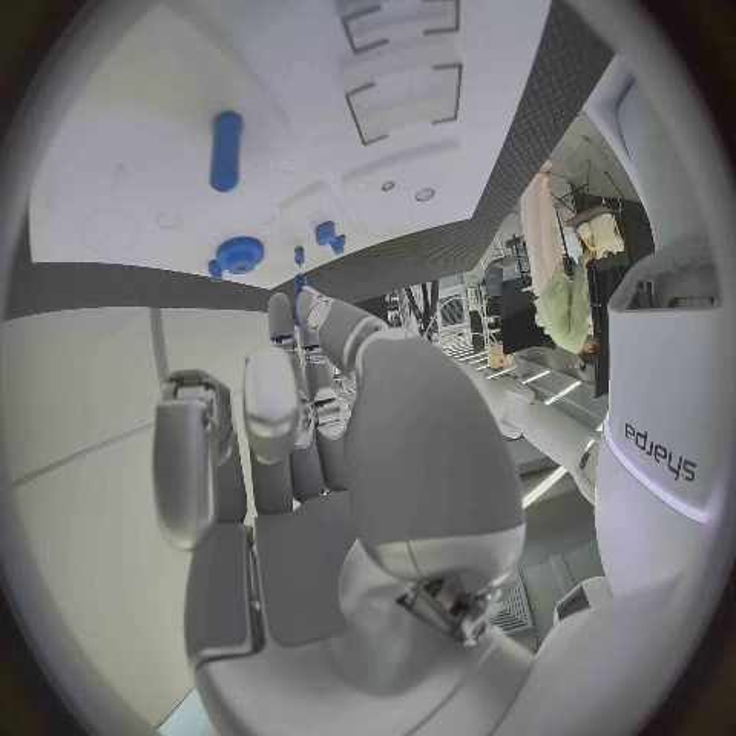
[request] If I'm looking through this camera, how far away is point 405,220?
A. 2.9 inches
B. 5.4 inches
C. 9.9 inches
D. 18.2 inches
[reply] C.
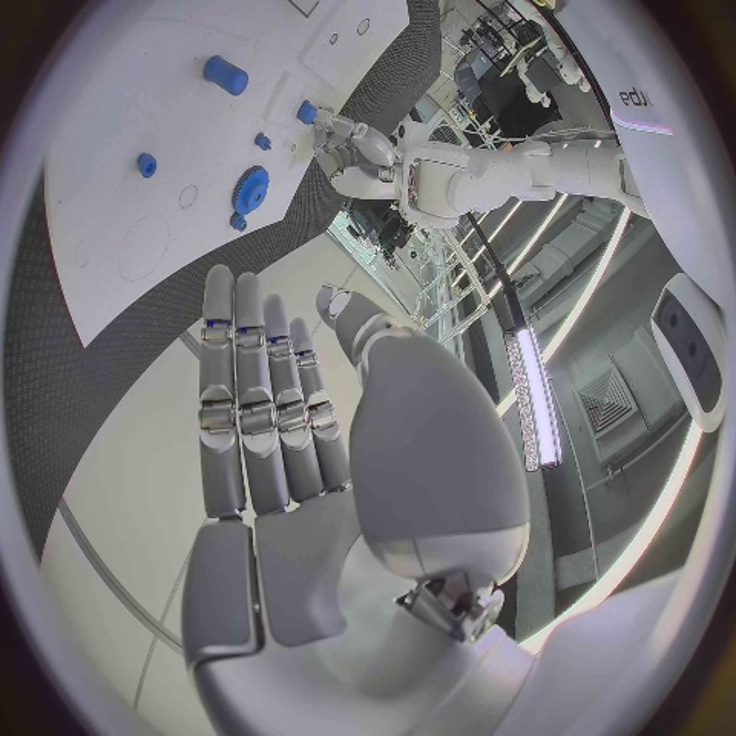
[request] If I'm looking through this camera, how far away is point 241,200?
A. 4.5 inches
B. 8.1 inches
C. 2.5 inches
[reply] B.
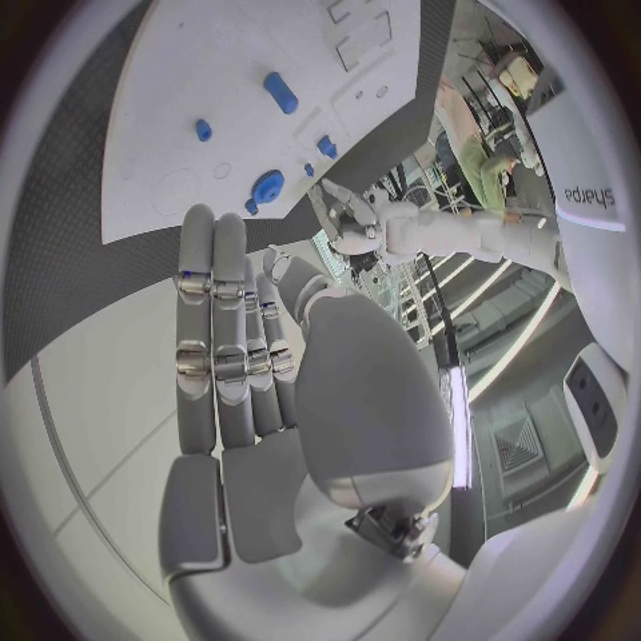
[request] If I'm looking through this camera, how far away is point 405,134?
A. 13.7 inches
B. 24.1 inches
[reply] A.
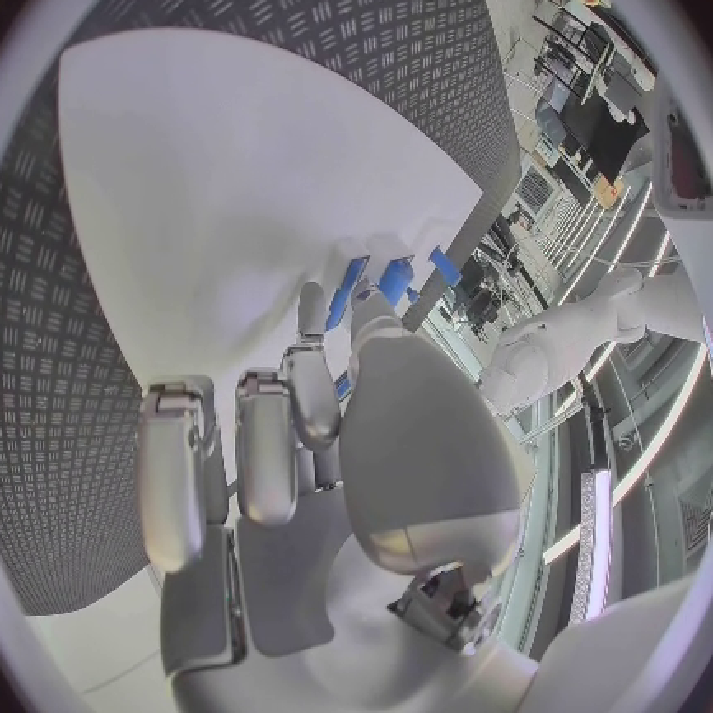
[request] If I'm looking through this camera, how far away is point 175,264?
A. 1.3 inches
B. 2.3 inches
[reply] B.
